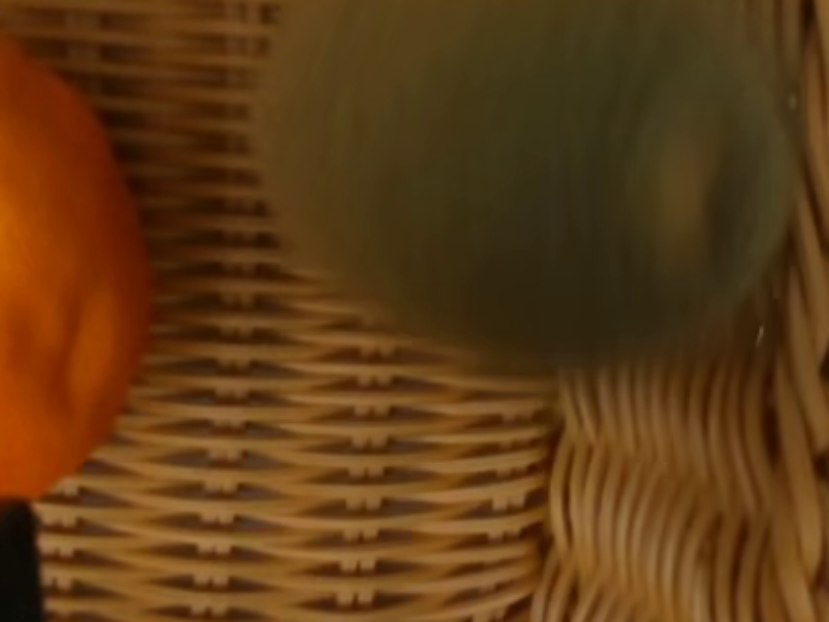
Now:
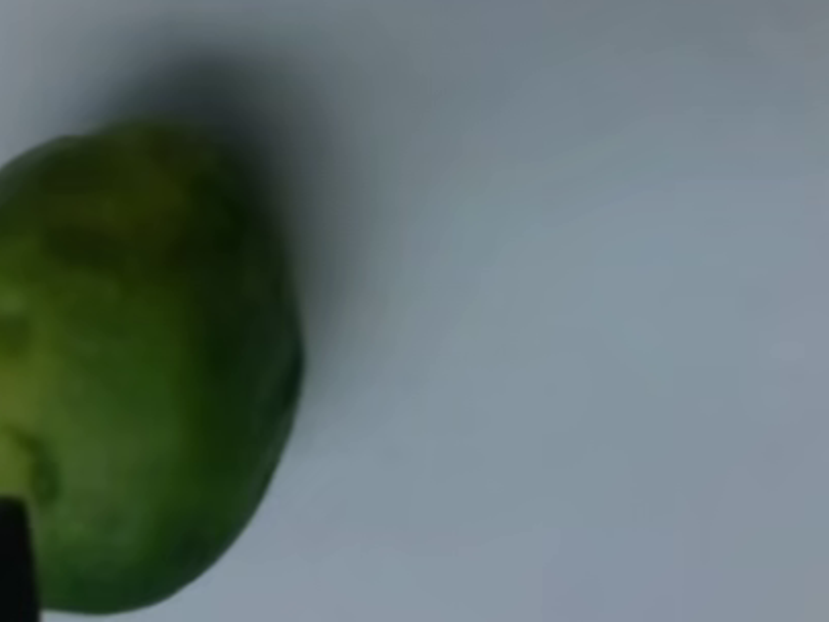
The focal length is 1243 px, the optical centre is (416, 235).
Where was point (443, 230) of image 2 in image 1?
out of view
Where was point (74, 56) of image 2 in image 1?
out of view
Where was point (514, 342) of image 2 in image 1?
out of view
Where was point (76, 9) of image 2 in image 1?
out of view
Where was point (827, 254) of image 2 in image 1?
out of view
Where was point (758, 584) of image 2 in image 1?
out of view
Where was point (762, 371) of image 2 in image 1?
out of view
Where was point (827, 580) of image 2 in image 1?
out of view
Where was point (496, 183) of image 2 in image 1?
out of view
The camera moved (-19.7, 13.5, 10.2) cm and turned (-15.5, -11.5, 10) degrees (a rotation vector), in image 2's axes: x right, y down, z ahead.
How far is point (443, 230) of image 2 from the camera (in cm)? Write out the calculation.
Same point in image 1: out of view, so can't triangulate
Estimated depth ≈ 22.0 cm
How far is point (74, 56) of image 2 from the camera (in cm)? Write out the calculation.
Same point in image 1: out of view, so can't triangulate
Estimated depth ≈ 21.6 cm
